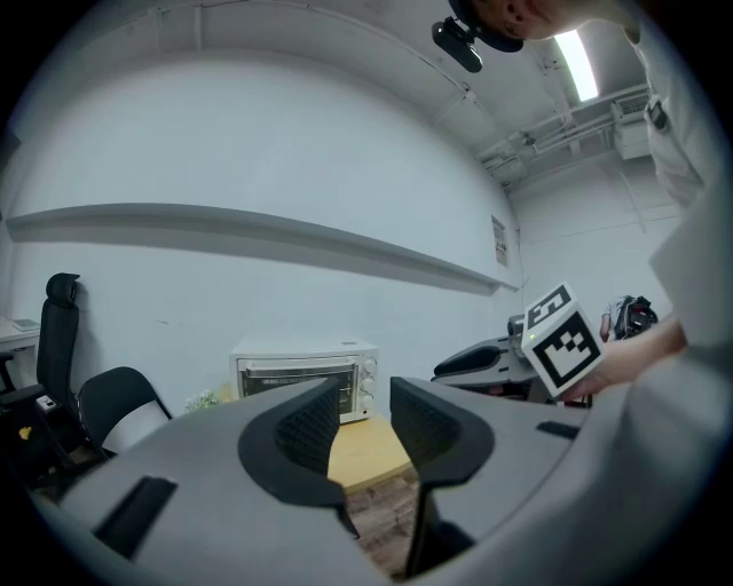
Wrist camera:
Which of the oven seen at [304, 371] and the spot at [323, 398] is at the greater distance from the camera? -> oven seen at [304, 371]
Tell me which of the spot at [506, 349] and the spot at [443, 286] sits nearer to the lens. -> spot at [506, 349]
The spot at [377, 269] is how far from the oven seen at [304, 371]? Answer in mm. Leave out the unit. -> 773
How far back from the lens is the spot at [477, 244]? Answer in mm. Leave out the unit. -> 1412
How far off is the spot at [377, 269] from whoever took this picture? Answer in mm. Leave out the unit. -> 1071
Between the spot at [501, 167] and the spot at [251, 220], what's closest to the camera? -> spot at [251, 220]
